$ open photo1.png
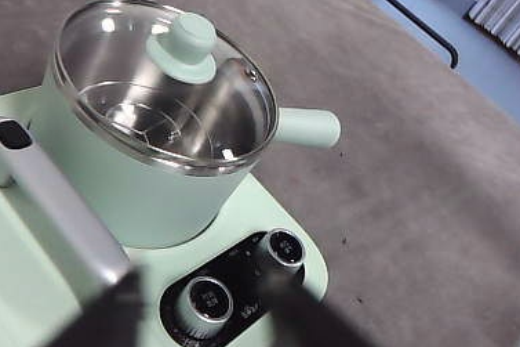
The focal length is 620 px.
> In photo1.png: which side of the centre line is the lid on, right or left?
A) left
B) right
A)
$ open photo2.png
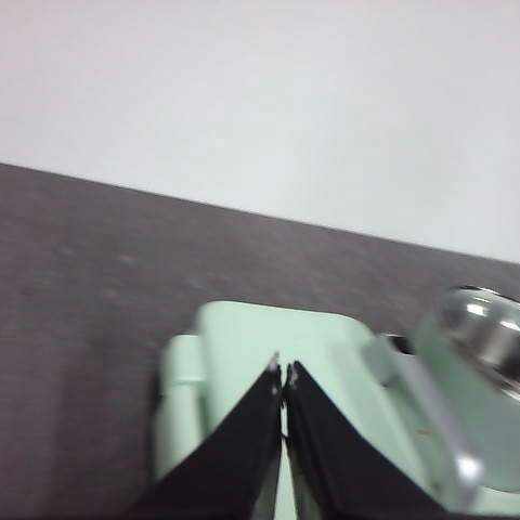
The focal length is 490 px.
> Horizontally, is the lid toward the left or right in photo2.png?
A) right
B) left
A)
